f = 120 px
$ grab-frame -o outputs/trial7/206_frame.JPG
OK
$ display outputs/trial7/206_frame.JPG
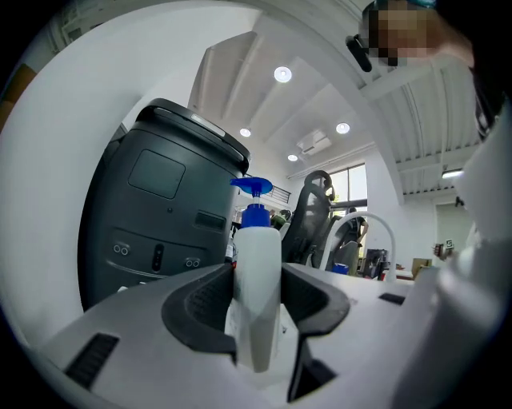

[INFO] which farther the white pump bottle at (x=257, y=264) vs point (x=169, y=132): Point (x=169, y=132).
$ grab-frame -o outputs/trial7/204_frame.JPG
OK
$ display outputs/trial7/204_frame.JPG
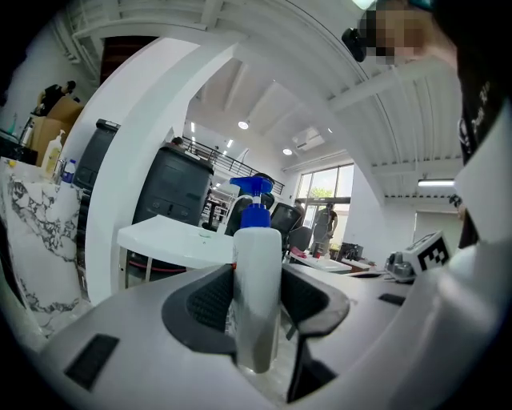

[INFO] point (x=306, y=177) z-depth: 276 inches.
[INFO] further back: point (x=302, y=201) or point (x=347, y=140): Point (x=302, y=201).
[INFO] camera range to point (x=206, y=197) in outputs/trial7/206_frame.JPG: 16 inches.
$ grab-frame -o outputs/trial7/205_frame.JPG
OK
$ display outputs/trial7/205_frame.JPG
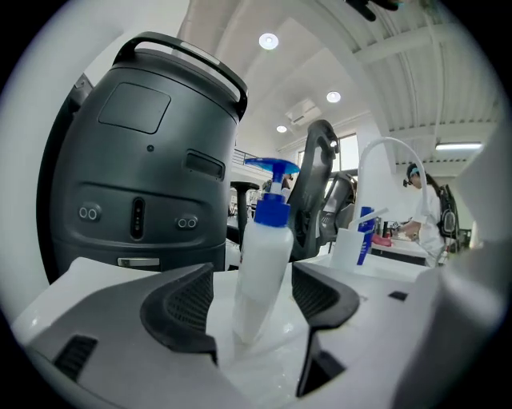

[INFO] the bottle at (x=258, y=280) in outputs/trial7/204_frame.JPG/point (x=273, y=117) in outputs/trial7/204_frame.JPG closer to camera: The bottle at (x=258, y=280) in outputs/trial7/204_frame.JPG.
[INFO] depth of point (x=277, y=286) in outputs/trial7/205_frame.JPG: 3 inches.
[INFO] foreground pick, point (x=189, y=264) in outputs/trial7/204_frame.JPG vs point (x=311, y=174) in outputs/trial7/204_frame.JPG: Point (x=189, y=264) in outputs/trial7/204_frame.JPG.
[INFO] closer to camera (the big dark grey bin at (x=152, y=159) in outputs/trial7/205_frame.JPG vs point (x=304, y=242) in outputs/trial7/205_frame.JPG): The big dark grey bin at (x=152, y=159) in outputs/trial7/205_frame.JPG.
